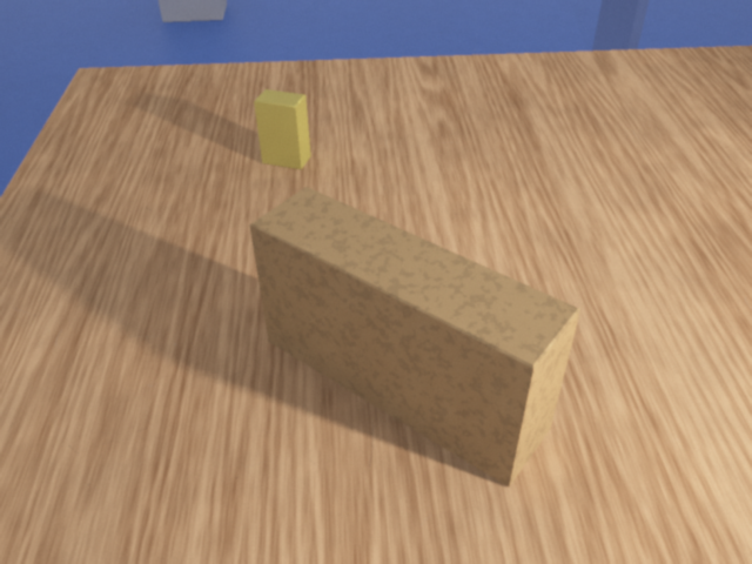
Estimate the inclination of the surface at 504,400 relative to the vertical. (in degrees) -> 0
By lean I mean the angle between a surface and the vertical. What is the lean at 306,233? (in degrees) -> 90
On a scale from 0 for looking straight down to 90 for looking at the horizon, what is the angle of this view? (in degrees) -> 49
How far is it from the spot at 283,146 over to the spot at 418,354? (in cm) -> 25.1
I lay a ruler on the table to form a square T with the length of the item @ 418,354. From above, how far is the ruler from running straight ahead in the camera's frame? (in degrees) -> 38
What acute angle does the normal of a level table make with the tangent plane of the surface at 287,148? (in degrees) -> 0
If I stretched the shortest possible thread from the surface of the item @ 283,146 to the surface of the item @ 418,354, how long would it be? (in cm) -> 14.1
